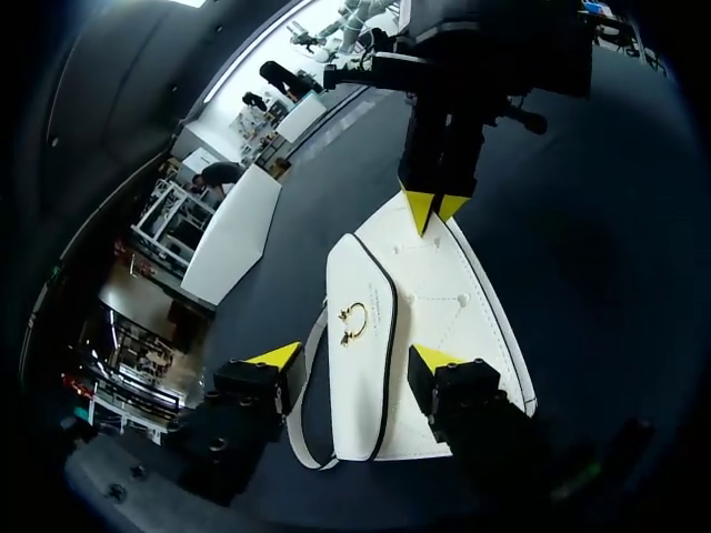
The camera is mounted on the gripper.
Work out how far the white handbag at pixel [444, 301] is from the camera's viewpoint. Round it.
The white handbag at pixel [444, 301] sits about 5 in away.

Does the surface at [300, 303] lie farther from the camera than the surface at [447, 278]? (yes/no)
yes

Is it the surface at [186, 171] or the surface at [529, 308] that's closer to the camera?
Should be the surface at [529, 308].

